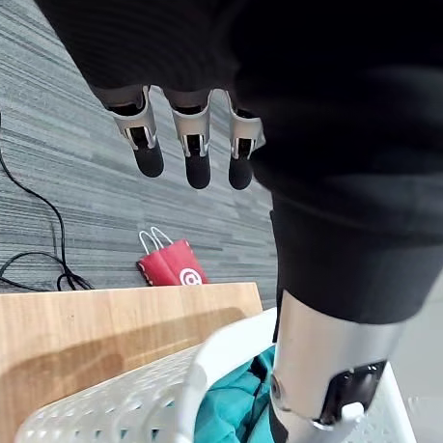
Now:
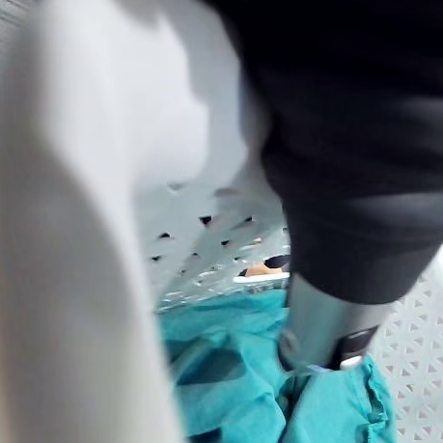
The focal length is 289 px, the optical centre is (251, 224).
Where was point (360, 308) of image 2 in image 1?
on the gripper
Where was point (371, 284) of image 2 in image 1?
on the gripper
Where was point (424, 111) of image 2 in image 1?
on the gripper
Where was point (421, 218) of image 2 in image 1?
on the gripper
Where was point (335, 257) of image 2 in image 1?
on the gripper
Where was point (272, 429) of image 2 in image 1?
out of view
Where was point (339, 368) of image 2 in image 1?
on the gripper
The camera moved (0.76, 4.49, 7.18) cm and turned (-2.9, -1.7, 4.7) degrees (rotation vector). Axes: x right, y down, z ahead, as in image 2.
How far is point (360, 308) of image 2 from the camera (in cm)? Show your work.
Match in image 1: it moves with the camera, so can't triangulate
Depth ~ 8.0 cm
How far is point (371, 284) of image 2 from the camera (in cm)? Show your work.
Match in image 1: it moves with the camera, so can't triangulate
Depth ~ 7.4 cm
